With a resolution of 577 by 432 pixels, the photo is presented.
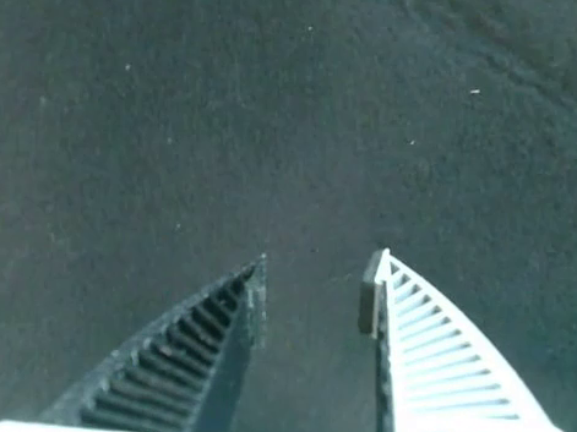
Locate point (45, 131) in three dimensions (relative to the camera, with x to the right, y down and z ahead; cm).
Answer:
(-8.2, -2.9, 19.1)

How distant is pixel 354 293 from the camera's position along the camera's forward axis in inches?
7.41

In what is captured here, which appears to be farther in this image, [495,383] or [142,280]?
[142,280]

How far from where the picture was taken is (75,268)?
193mm

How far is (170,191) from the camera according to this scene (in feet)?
0.622

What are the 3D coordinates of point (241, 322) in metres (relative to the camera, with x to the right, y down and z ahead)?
(-0.010, 0.022, 0.118)

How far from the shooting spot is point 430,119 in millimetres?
184

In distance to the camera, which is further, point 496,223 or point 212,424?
point 496,223

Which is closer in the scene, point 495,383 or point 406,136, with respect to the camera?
point 495,383

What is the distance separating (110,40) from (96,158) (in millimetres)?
40

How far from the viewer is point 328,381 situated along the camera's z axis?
19.0 cm

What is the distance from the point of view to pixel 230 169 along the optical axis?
0.188 meters

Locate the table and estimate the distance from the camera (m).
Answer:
[294, 60], 0.186 m

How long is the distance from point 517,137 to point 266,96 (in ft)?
0.280

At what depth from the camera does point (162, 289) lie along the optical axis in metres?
0.191

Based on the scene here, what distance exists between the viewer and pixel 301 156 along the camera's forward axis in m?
0.187

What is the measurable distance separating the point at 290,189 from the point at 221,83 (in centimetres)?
4.3

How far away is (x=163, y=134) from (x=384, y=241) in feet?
0.272
